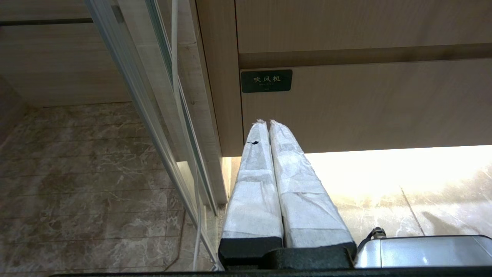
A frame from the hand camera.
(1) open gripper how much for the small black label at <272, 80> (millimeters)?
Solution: 42mm or so.
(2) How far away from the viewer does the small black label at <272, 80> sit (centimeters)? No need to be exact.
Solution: That's 49cm.
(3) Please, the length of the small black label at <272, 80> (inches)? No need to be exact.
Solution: It's about 4in long.
